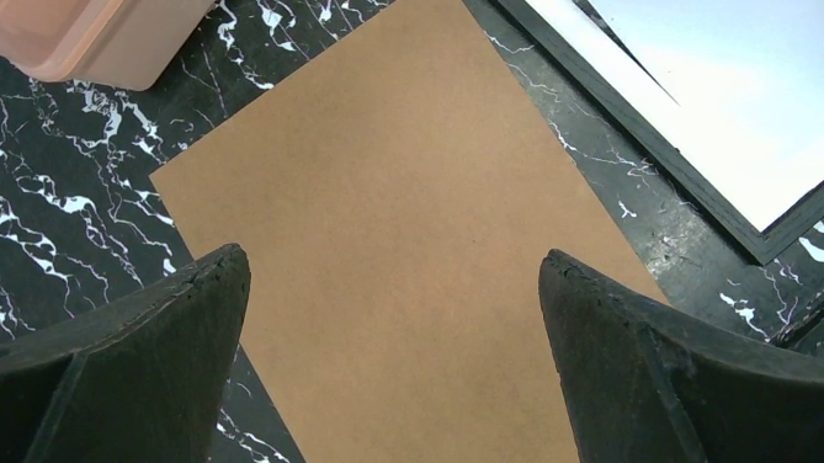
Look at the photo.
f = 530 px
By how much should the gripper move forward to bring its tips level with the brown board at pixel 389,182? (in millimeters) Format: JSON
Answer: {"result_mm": 194}
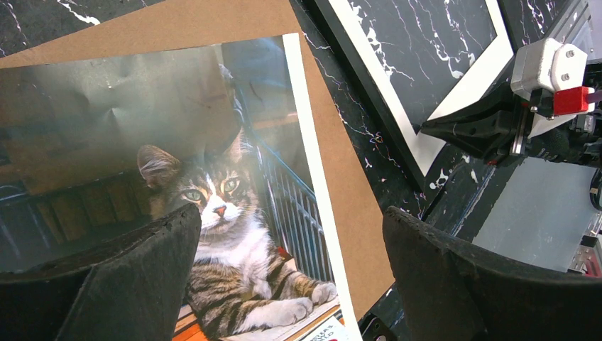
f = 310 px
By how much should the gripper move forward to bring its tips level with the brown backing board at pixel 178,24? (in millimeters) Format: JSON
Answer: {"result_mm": 178}
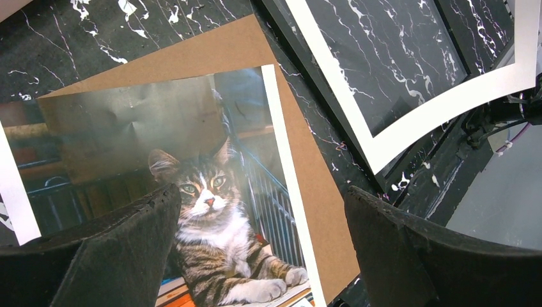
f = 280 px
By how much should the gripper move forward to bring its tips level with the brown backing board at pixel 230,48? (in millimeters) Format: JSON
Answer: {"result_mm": 236}
